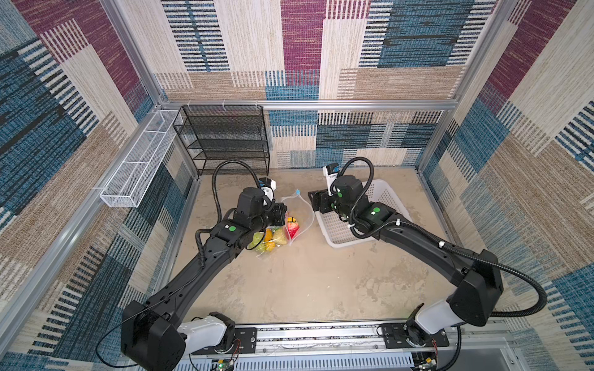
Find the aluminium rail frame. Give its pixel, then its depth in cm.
(485, 344), 73.9 cm
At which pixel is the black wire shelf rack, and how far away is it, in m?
(207, 133), 1.084 m
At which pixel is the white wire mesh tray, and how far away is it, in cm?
(128, 186), 71.8 cm
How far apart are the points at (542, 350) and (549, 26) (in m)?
0.879
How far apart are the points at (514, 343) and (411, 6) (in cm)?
110.7
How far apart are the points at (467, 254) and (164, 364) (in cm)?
58.9
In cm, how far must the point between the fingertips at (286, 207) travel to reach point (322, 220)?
19.9
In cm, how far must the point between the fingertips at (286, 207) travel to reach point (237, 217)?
22.7
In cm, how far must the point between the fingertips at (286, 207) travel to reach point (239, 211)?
22.9
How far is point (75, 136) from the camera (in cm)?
59.5
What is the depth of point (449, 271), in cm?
45.7
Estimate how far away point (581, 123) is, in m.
0.545
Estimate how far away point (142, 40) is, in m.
0.780
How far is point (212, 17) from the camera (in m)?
0.729
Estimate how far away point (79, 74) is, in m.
0.608
